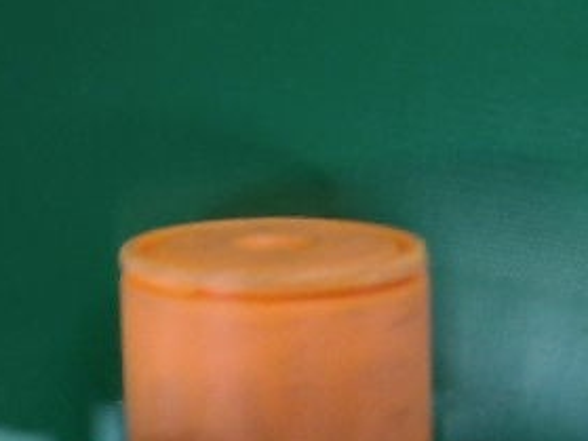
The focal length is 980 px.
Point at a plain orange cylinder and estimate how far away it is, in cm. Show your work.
Pixel: (277, 334)
Edge pixels: (130, 439), (429, 432)
Span in pixels = √((429 - 130)² + (439 - 432)²) = 299 px
Actual span ≈ 4.4 cm
Distance from the camera = focal length × actual span / span in pixels = 980 × 4.4 / 299 = 14.4 cm
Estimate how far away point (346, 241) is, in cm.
14.9
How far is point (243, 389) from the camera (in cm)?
13.3
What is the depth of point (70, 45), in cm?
15.9
